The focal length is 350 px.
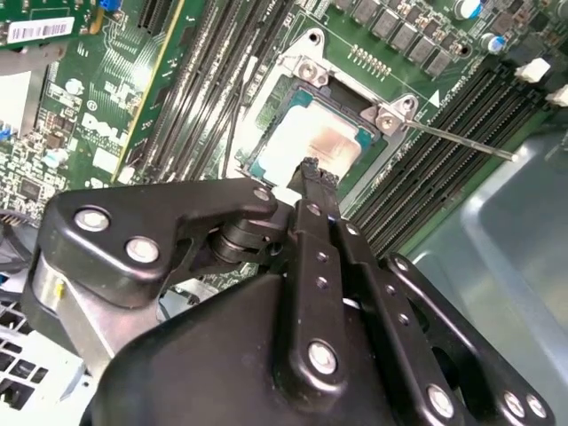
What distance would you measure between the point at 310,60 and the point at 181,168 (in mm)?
90

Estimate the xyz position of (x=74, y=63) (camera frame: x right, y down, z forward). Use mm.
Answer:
(-104, -74, 174)

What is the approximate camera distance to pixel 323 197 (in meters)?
0.142

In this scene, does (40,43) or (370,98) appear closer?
(40,43)

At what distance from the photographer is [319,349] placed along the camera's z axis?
0.206ft

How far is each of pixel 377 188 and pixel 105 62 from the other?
0.511 feet

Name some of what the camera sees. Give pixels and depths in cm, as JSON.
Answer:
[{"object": "green circuit board", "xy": [125, 62], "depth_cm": 17.2}]

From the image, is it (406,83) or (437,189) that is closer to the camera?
(406,83)

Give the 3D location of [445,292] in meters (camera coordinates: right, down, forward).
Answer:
(0.084, 0.042, 0.181)

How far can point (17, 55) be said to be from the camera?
0.124m

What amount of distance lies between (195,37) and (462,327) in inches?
6.23

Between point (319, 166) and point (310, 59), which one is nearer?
point (310, 59)

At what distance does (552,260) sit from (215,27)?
17.6cm

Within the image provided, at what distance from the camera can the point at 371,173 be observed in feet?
0.634

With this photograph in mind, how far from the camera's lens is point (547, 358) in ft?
0.408

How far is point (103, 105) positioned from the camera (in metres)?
0.184

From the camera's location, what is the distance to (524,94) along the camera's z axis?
0.162m

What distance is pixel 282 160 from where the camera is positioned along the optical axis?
0.606ft
